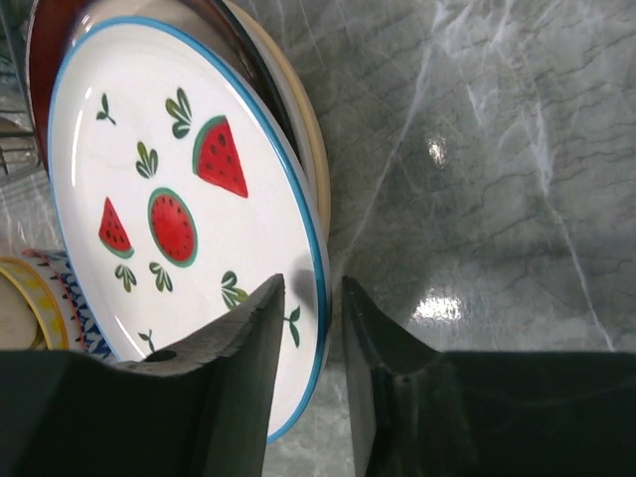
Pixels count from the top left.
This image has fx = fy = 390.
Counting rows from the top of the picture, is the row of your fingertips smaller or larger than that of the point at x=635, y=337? Smaller.
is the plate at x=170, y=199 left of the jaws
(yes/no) Yes.
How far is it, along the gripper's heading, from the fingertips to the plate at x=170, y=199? Around 2.2 inches.
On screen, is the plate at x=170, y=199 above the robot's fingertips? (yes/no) Yes.
